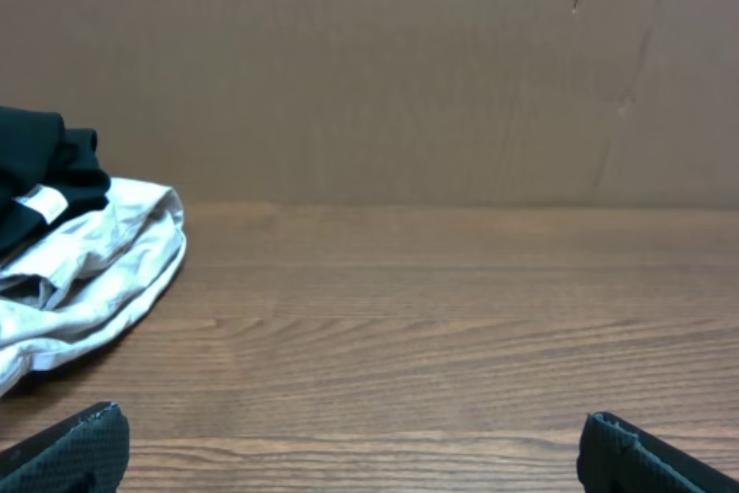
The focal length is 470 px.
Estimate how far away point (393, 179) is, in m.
0.608
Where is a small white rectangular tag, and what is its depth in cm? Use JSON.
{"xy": [44, 198], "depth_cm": 33.3}
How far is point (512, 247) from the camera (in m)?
0.533
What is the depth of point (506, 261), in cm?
50.9
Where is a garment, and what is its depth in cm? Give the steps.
Pixel: (54, 300)
Opposite edges: (10, 257), (67, 360)
Apparent size = sqrt((67 - 10)**2 + (360 - 257)**2) = 118 px
Physical size ~ 7.8 cm
Depth = focal length * physical size / apparent size = 470 * 7.8 / 118 = 31.1 cm
